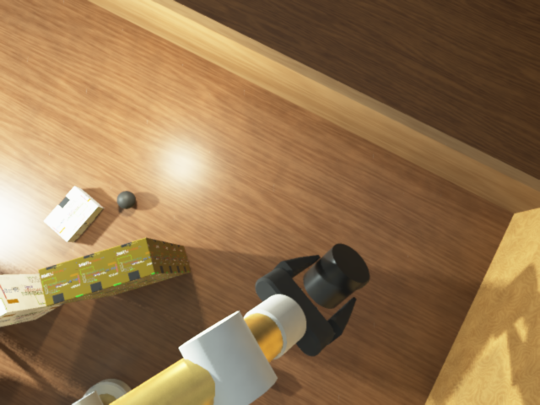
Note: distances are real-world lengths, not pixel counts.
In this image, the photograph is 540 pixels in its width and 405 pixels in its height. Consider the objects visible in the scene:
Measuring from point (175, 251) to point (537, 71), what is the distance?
5.416 ft

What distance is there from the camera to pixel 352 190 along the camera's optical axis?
1.02 m

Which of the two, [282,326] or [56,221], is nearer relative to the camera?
[282,326]

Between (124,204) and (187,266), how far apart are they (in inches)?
7.45

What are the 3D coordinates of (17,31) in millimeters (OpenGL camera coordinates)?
(-596, 403, -1090)

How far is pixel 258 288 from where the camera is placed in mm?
646

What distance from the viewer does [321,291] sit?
0.74m

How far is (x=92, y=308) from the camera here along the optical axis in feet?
3.27

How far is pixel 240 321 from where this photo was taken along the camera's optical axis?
1.703ft

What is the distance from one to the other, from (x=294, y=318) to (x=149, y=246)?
10.82 inches

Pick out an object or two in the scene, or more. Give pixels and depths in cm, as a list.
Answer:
- ball (126, 199): 98.7 cm
- box (73, 214): 99.0 cm

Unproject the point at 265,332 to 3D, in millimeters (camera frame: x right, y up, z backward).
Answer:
(-5, -155, -549)

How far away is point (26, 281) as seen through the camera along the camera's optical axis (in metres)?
0.90

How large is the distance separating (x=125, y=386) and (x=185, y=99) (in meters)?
0.63

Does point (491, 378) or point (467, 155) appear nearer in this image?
point (491, 378)

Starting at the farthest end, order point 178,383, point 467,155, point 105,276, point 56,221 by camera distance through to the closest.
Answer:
point 56,221 > point 467,155 > point 105,276 > point 178,383

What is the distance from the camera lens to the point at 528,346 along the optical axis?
70.8cm

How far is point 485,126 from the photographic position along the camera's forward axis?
1787 millimetres
